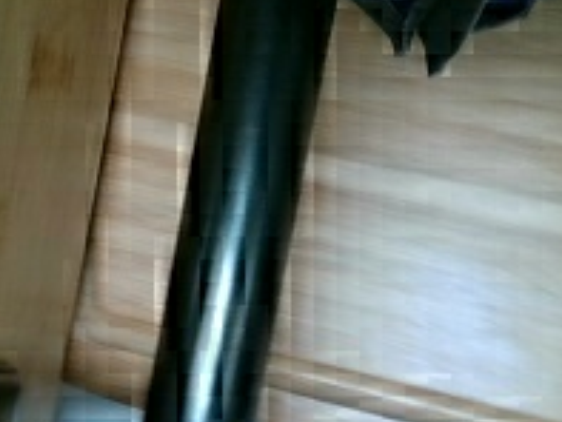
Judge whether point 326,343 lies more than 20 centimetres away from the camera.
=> Yes.
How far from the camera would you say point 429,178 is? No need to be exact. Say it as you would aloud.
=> Twenty-three centimetres.
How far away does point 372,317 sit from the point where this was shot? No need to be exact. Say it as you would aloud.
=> Twenty-four centimetres.
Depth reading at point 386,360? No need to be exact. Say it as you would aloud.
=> Twenty-four centimetres.
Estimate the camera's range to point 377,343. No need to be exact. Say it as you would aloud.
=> Twenty-four centimetres.
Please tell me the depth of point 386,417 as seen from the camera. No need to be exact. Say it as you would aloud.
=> Twenty-four centimetres.
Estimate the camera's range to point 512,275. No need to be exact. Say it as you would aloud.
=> Twenty-three centimetres.
